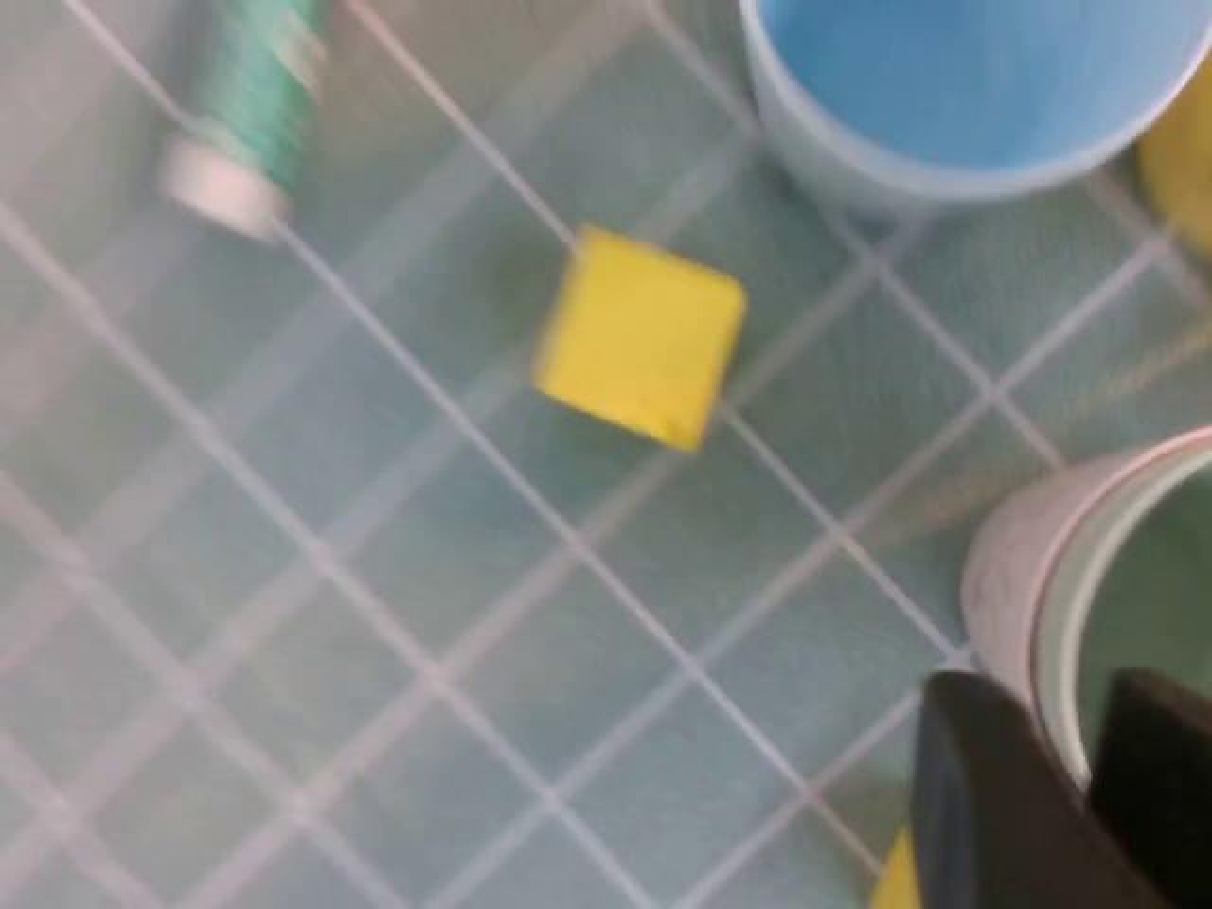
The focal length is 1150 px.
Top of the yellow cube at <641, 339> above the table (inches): 1.5
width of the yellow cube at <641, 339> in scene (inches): 1.5
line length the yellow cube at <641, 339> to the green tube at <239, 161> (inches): 4.1
